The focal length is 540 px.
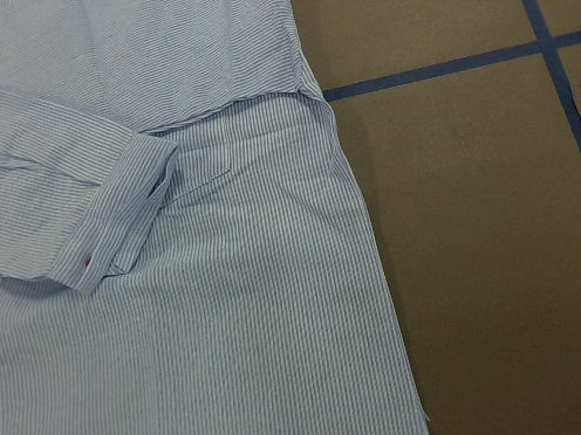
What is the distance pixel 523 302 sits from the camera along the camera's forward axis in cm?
31.1

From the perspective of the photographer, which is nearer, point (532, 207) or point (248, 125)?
point (532, 207)

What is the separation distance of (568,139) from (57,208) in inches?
13.81

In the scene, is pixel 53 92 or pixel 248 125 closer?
pixel 248 125

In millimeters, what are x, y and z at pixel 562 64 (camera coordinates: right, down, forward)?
(185, -104, 357)

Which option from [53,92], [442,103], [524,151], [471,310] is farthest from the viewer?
[53,92]

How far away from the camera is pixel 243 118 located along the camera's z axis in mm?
391

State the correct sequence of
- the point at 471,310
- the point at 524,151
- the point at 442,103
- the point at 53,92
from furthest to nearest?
the point at 53,92 → the point at 442,103 → the point at 524,151 → the point at 471,310

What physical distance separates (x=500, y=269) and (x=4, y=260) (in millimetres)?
328

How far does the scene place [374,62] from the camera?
0.388m

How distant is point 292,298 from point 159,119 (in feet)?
0.559

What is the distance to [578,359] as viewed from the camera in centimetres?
29.5

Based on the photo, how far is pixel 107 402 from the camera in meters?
0.341

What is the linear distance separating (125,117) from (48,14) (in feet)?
0.455

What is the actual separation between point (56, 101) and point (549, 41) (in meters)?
0.371

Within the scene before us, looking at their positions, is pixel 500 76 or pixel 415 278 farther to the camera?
pixel 500 76

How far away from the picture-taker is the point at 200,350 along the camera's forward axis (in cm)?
34.1

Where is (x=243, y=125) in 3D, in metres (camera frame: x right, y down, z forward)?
(-0.034, -0.066, 0.389)

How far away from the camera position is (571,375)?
0.962 ft

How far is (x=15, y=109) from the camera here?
1.424 feet

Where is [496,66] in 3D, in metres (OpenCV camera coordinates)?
(0.142, -0.105, 0.367)

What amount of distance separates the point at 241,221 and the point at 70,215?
11.9cm

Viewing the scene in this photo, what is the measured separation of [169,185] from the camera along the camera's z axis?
38.6cm
